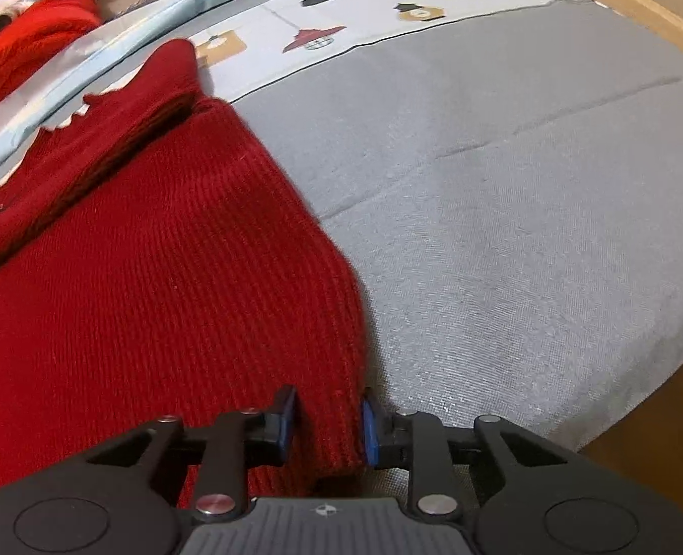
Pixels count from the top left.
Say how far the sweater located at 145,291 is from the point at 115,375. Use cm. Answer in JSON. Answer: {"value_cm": 5}
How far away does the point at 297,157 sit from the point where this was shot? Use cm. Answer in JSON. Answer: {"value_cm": 27}
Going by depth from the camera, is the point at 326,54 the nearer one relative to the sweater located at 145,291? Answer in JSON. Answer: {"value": false}
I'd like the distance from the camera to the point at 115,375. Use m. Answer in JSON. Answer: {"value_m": 0.17}
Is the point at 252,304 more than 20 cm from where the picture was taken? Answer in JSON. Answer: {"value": false}
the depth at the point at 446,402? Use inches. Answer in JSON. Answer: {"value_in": 6}
